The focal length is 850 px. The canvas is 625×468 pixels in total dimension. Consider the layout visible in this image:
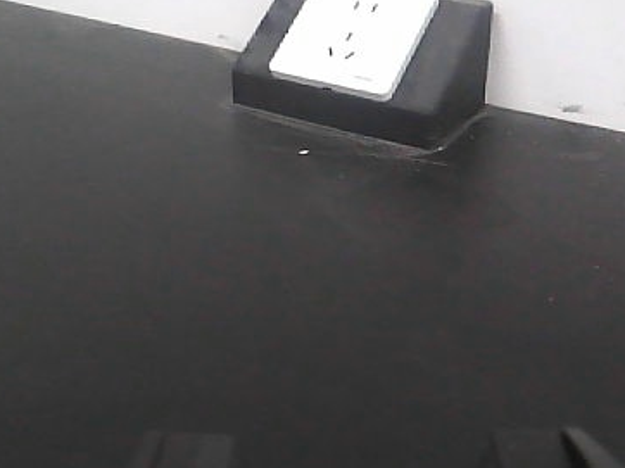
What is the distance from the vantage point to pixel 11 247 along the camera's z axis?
1.389ft

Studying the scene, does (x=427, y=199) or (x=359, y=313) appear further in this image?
(x=427, y=199)

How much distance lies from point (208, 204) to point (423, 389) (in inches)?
7.21

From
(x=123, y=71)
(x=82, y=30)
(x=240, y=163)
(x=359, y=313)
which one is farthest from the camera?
(x=82, y=30)

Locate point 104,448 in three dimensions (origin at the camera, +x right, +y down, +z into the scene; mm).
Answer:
(-72, 75, 301)

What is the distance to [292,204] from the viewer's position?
1.509 ft

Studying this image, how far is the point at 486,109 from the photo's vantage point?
1.889ft

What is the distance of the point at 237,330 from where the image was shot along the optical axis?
0.362 metres

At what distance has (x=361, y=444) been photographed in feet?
0.983

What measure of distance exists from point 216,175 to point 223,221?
0.180ft

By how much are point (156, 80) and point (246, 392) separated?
1.152ft

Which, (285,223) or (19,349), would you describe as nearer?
(19,349)

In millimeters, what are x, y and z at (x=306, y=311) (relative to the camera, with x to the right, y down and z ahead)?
(-3, 34, 373)

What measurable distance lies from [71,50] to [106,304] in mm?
351

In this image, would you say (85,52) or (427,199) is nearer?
(427,199)

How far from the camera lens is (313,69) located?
0.544 metres

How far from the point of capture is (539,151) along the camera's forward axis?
1.696 ft

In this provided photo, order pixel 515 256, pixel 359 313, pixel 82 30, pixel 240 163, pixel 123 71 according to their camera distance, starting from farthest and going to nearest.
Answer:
1. pixel 82 30
2. pixel 123 71
3. pixel 240 163
4. pixel 515 256
5. pixel 359 313

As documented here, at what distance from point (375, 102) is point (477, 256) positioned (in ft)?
0.488

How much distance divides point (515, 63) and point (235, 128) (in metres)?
0.188

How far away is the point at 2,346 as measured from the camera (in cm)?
35.4

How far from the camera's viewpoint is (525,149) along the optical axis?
519mm

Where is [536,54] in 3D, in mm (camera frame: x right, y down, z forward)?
(145, -116, 551)
